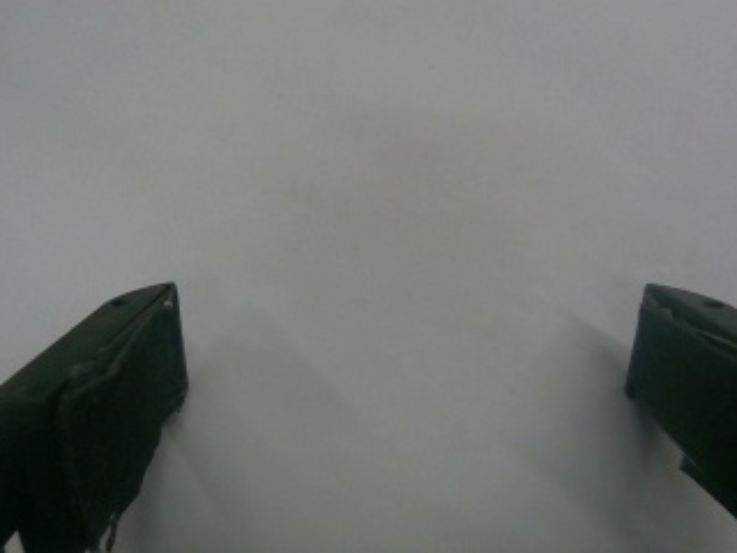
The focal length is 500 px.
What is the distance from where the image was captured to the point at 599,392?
103 millimetres

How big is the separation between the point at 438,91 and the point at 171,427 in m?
0.107

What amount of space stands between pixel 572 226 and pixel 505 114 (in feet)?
0.123

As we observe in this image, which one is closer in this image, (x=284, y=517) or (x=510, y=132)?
(x=284, y=517)

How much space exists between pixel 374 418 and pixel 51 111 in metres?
0.115

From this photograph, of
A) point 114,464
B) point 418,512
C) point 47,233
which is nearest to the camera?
point 114,464

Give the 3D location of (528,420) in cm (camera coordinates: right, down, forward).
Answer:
(3.2, 2.9, 10.1)

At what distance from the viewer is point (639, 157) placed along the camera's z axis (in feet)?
0.422

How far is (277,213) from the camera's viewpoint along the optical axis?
0.118m

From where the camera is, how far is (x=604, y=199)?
122 mm

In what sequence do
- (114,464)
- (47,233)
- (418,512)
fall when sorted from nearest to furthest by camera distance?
(114,464) < (418,512) < (47,233)

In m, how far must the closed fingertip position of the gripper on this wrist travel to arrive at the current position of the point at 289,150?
0.049

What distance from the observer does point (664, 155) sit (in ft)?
0.425

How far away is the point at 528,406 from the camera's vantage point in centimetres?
10.2

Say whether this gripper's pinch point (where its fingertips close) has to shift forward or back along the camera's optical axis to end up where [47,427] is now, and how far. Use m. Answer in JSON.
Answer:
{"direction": "back", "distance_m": 0.057}

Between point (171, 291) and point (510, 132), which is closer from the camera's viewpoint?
point (171, 291)

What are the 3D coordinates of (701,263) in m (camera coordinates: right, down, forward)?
(0.076, -0.003, 0.115)

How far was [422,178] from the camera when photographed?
124 mm

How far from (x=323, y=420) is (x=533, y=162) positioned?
0.081 meters

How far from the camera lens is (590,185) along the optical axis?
12.4 cm

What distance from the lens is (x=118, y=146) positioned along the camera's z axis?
0.127 meters

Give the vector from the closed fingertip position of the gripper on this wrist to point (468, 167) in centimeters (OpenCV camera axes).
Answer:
(1.7, -3.4, 1.3)

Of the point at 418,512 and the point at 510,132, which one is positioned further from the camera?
the point at 510,132

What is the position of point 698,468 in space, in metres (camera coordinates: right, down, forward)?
(0.048, 0.028, 0.072)

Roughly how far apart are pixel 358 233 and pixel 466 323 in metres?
0.032

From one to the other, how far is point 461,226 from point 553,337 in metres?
0.032

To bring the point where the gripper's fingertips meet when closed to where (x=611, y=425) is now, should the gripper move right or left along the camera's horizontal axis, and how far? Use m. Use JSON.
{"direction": "right", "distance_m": 0.041}
